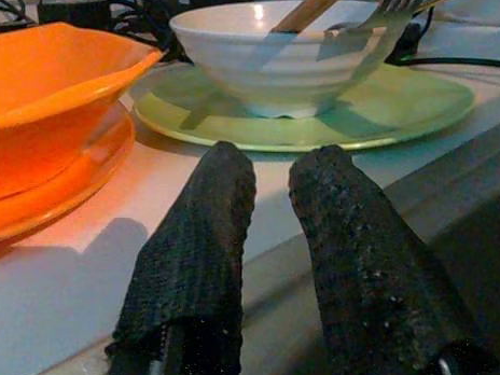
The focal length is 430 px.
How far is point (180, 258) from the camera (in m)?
0.065
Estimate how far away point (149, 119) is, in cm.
27.4
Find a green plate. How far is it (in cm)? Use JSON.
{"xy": [400, 105], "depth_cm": 29.5}
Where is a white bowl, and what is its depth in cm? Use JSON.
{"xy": [282, 74], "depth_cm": 24.9}
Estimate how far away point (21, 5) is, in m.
0.600
